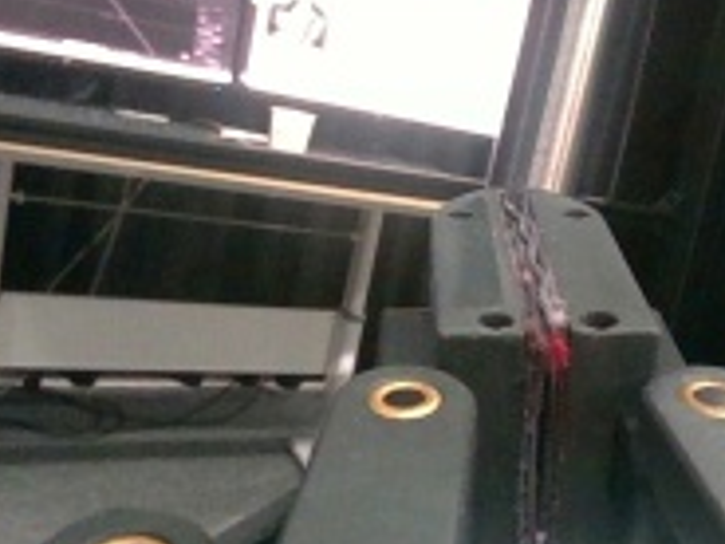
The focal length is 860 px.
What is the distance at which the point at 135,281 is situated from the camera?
1947 millimetres

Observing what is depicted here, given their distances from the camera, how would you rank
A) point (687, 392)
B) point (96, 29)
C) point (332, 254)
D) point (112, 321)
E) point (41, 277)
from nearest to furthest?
point (687, 392), point (96, 29), point (112, 321), point (41, 277), point (332, 254)

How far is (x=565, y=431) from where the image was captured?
0.267ft

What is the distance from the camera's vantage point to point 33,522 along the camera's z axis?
1629 mm

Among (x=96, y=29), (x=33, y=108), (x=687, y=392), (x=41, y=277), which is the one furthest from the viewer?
(x=41, y=277)

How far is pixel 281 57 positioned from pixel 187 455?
920 mm

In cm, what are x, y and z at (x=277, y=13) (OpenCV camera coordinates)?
(-15.6, -48.5, 160.4)

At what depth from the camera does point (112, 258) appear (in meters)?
1.909

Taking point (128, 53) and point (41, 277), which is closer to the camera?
point (128, 53)

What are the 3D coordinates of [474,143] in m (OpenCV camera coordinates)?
(0.254, -0.287, 1.894)

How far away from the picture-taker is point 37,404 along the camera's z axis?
6.779 ft

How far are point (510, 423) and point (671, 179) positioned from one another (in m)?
1.547

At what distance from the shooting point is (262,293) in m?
2.084

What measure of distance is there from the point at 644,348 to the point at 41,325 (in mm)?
1695

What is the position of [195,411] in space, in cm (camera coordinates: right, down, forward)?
(-40.9, 34.5, 217.6)

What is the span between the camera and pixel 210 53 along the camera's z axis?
1.575m

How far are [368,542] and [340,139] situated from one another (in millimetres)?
1819

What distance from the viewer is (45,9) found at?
144.2 centimetres

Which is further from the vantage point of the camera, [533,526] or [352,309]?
[352,309]

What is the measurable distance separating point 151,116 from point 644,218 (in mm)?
907

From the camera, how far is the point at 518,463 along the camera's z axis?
3.31 inches

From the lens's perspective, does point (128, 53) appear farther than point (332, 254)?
No

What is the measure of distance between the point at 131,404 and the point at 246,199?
0.594 metres
